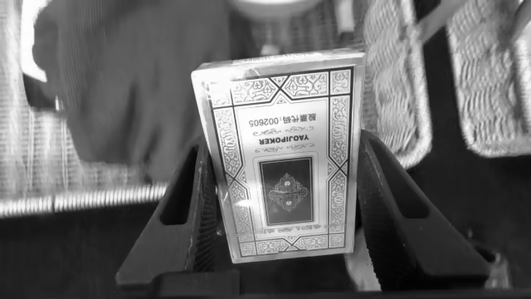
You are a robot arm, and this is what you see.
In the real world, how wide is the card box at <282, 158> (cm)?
5.5
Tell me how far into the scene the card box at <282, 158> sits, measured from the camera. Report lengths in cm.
10.1
